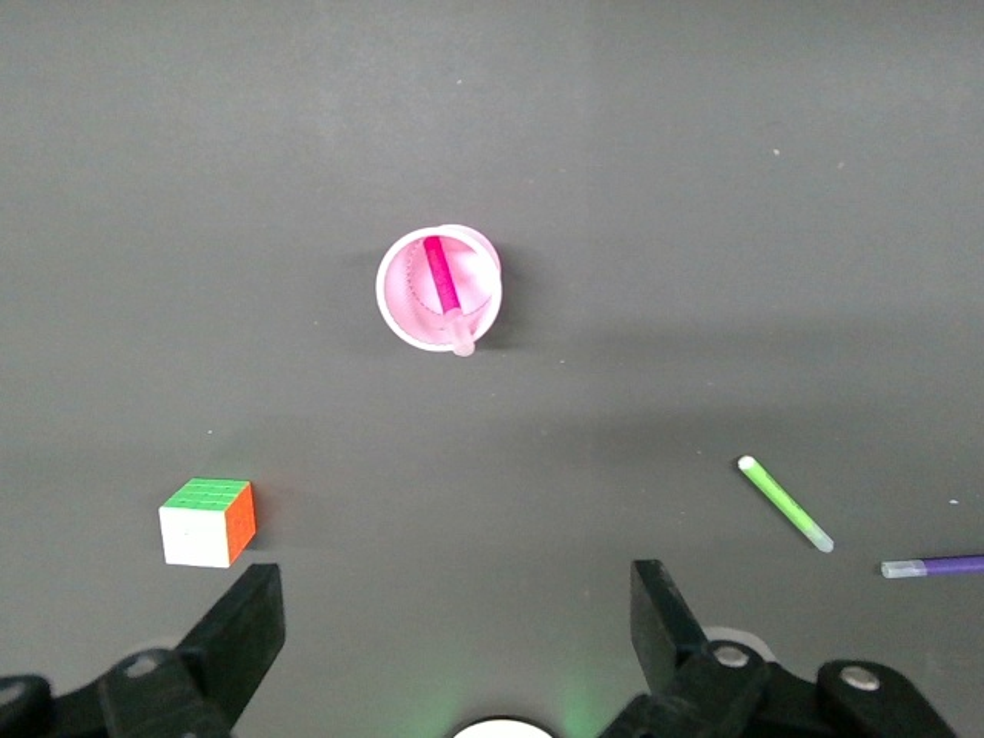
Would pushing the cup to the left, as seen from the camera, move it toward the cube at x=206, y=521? yes
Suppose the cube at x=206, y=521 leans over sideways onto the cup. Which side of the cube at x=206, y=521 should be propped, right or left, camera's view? right
